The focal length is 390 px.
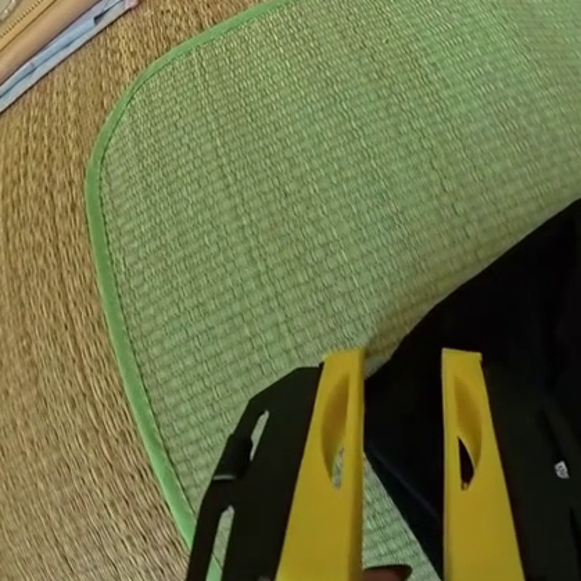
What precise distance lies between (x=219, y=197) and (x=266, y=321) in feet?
0.33

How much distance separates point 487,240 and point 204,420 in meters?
0.23

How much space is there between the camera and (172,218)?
0.986 feet

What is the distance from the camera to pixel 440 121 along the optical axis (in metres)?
0.26

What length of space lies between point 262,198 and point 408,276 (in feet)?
0.39

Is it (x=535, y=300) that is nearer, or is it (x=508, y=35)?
(x=535, y=300)

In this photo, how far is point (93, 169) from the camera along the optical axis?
1.110 ft

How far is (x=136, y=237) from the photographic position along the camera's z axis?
307 mm

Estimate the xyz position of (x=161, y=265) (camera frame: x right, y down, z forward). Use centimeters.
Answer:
(-9.7, -2.1, 29.4)

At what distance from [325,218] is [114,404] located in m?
0.21

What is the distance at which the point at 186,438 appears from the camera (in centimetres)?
26.1

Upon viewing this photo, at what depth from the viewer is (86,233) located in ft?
1.06

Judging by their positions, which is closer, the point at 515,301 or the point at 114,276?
the point at 515,301

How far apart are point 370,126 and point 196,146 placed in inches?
5.38

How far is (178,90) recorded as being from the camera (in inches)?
13.03

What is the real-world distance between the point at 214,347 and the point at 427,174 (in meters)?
0.19

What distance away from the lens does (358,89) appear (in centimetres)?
28.5

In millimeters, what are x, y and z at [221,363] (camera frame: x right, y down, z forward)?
(-48, 48, 265)

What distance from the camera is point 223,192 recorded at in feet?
0.96

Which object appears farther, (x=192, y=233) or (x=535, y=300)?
(x=192, y=233)

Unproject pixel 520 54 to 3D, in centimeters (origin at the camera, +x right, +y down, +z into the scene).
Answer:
(17.2, -20.8, 26.1)
